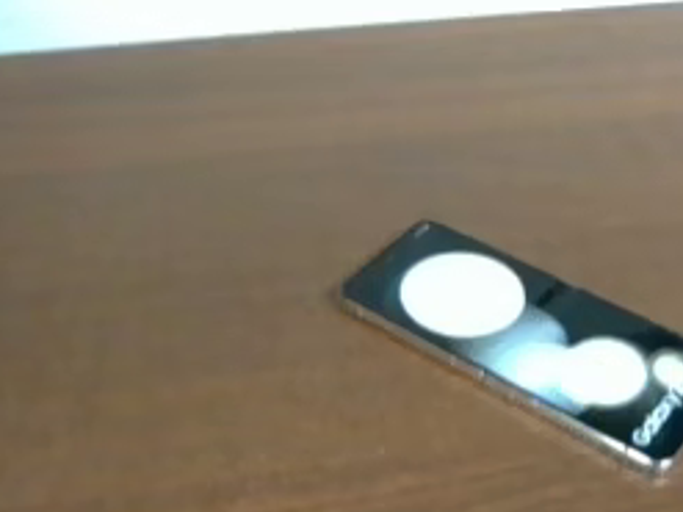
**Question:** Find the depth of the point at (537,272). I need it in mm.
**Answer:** Around 419 millimeters.

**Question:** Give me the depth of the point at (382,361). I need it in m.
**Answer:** Roughly 0.387 meters.

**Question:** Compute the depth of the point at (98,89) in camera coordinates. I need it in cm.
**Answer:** About 58.3 centimeters.

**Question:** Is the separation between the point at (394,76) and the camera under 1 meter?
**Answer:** Yes.

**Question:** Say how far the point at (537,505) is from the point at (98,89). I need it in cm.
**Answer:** It's about 39.5 centimeters.

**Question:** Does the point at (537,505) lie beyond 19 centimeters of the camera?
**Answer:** Yes.

